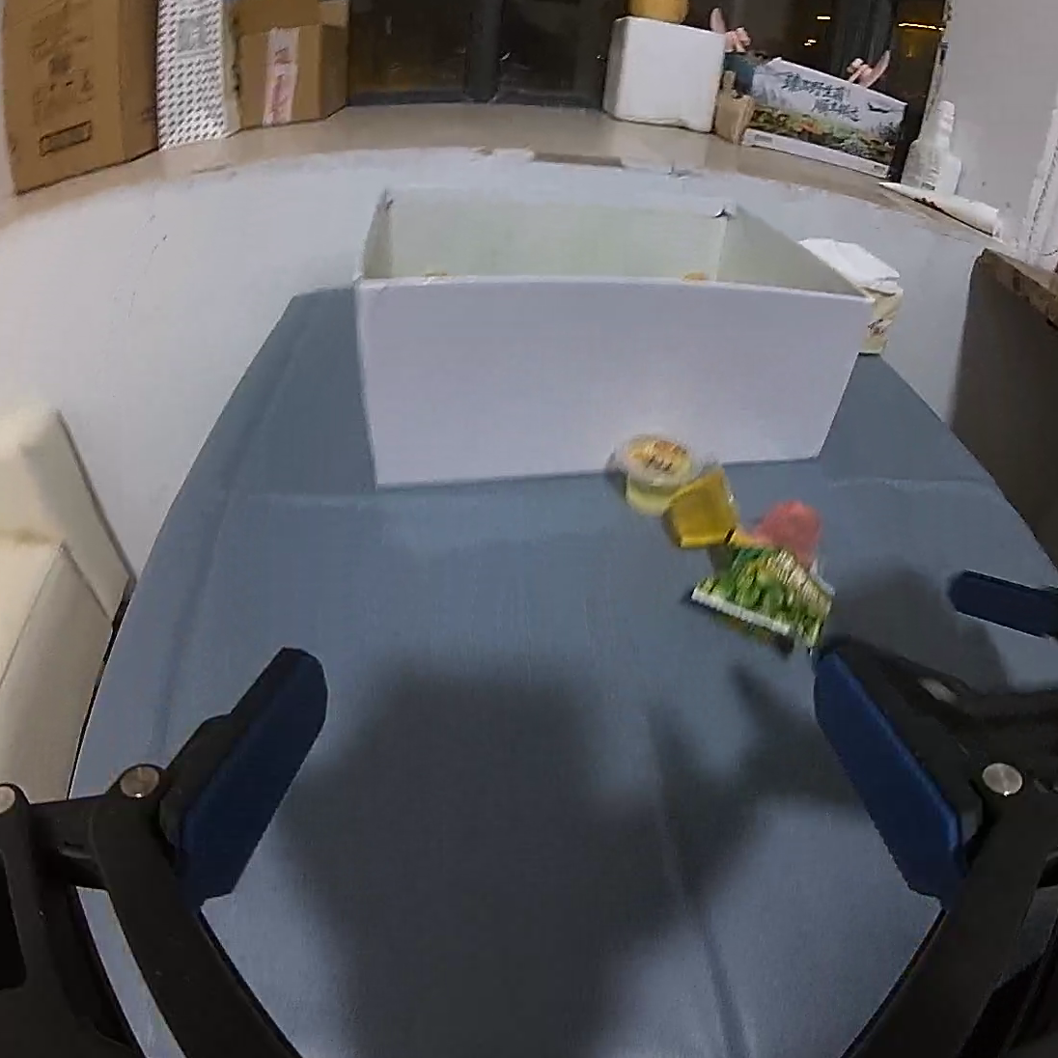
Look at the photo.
Operator: For a 0.74in opening, is the green packet at (765, 589) narrow enough?
Robot: no
Operator: Camera-to-white box at (524, 336) range in inches? Answer in a sentence.
Robot: The camera is 10.8in from the white box at (524, 336).
Operator: What's the camera depth reading for the green packet at (765, 589) in inches? Tell me briefly.
Robot: Estimated at 9.9in.
Operator: Distance of the green packet at (765, 589) relative to the white box at (524, 336) in inches? Tell me briefly.
Robot: 6.3in
